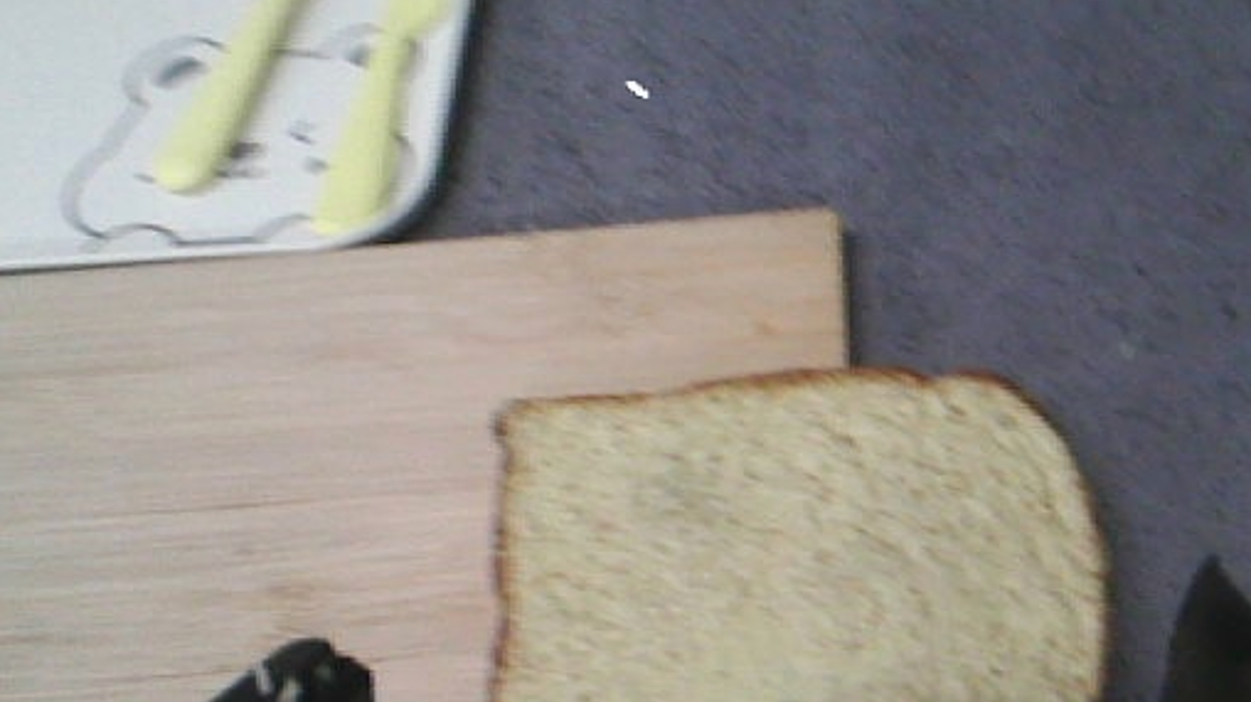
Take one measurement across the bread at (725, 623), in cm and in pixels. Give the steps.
True size ≈ 14.1 cm
Edge pixels: (496, 647), (1104, 584)
Apparent size = √((1104 - 496)² + (647 - 584)²) = 611 px
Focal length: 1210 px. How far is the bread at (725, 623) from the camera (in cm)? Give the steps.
Distance = focal length · true size / apparent size = 1210 · 14.1 / 611 = 27.9 cm
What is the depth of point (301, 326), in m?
0.35
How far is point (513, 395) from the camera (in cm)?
33.7
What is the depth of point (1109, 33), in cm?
41.1
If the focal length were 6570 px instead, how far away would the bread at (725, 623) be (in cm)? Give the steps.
Distance = focal length · true size / apparent size = 6570 · 14.1 / 611 = 151.6 cm
